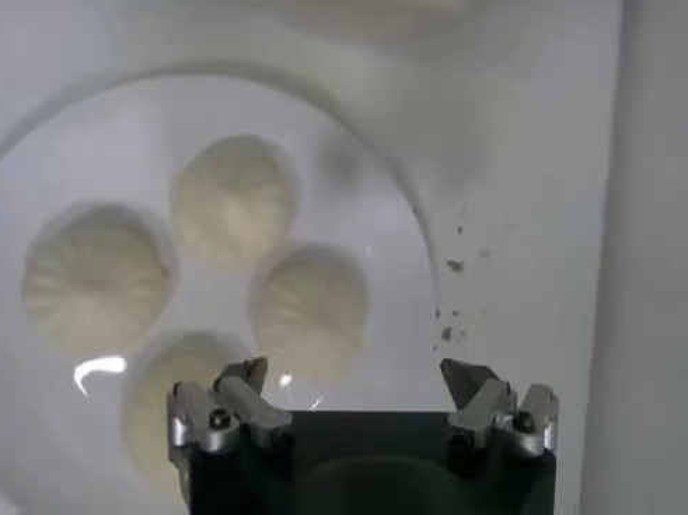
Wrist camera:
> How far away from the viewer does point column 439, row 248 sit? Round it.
38 centimetres.
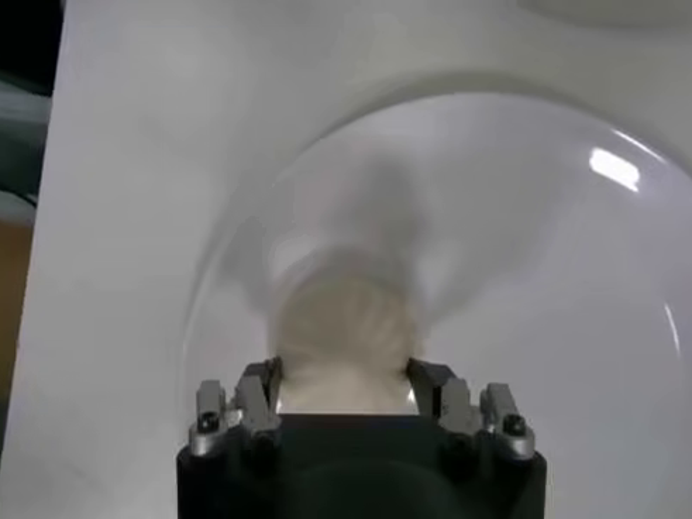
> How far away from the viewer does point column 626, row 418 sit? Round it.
27 centimetres.
